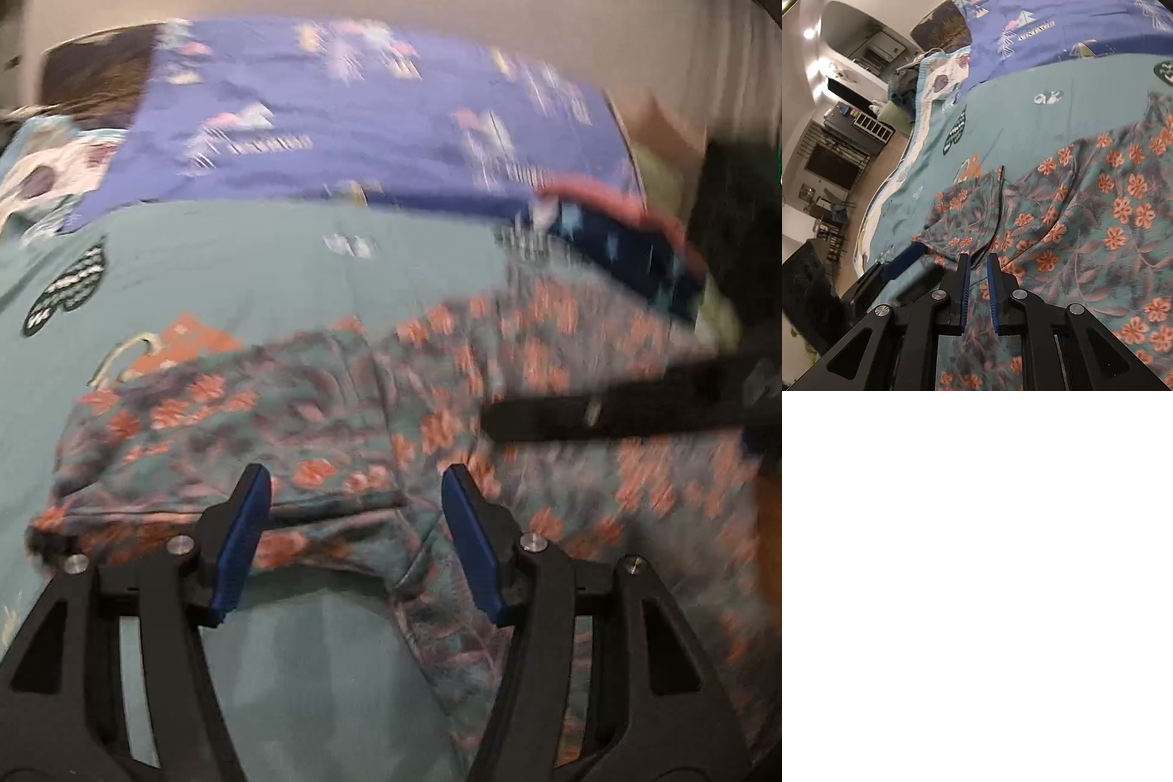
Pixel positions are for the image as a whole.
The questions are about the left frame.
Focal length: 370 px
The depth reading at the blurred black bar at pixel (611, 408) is 9.5 cm.
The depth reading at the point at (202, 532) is 7.6 cm.
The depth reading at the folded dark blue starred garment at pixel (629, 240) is 35.3 cm.
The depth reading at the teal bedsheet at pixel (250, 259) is 28.3 cm.
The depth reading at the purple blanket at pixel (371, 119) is 65.7 cm.
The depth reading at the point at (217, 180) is 51.7 cm.
